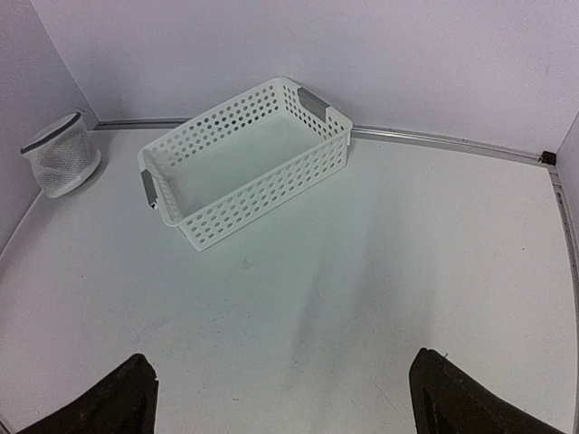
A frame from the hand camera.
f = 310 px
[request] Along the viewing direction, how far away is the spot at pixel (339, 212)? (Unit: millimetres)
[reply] 440
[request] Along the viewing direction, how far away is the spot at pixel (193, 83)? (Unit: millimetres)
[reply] 599
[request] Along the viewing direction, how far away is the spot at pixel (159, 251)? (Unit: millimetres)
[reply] 453
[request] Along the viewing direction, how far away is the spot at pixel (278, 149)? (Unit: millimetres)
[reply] 534
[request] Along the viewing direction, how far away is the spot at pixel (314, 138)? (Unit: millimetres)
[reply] 530
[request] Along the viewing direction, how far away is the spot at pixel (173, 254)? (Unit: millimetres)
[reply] 446
